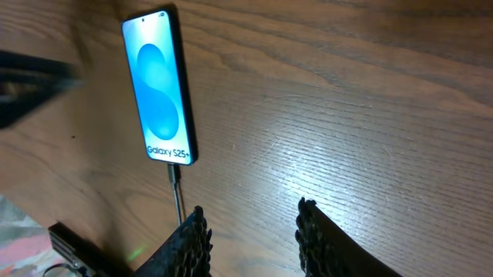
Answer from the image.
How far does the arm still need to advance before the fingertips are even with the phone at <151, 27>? 19.5 cm forward.
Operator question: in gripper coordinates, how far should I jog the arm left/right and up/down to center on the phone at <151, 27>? It's 9.2 cm to the left and 6.8 cm up.
